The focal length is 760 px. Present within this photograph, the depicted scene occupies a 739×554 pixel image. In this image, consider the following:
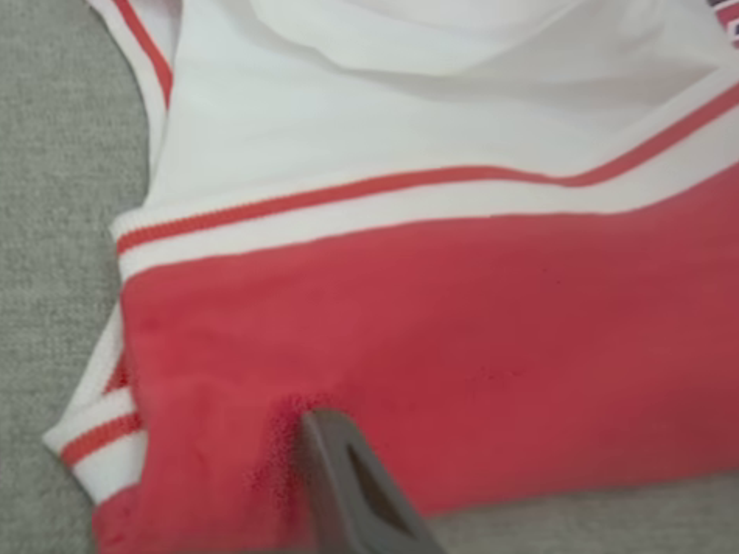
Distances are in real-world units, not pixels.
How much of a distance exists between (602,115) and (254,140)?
0.076 metres

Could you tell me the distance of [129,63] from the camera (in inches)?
7.30

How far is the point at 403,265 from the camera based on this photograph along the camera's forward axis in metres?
0.134

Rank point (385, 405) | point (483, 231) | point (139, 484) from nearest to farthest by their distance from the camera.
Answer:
point (139, 484), point (385, 405), point (483, 231)

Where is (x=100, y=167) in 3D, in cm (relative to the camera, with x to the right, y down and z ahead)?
(-5.5, -2.4, 15.5)

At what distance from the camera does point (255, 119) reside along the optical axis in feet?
0.527

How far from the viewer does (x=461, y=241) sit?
0.463 feet

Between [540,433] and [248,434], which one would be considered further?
[540,433]

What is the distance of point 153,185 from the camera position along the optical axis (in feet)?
0.479

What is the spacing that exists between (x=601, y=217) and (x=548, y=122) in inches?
1.15

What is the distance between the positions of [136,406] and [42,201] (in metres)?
0.058

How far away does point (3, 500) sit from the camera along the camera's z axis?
9.9cm

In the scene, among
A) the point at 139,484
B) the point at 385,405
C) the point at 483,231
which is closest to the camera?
the point at 139,484

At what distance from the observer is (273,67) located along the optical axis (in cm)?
17.3

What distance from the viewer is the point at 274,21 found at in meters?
0.181

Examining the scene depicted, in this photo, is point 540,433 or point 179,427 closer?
point 179,427

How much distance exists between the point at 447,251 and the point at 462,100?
0.053 metres

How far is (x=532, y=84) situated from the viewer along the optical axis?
18.8cm

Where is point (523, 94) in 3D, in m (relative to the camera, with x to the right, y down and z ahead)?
(0.031, -0.038, 0.185)

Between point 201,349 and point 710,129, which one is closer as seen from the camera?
point 201,349

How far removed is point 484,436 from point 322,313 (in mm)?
32

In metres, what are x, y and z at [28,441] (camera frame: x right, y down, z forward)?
(-0.051, 0.024, 0.106)
